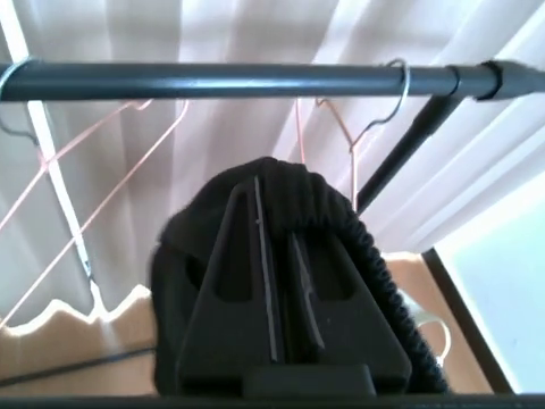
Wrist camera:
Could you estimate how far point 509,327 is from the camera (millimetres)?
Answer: I'd estimate 1450mm.
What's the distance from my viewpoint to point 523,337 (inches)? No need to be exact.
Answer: 55in or so.
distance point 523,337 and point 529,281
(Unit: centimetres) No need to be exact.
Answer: That's roughly 22cm.
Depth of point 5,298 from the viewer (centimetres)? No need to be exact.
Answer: It's 96cm away.
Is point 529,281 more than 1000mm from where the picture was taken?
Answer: yes
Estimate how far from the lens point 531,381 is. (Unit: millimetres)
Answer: Depth: 1391mm.
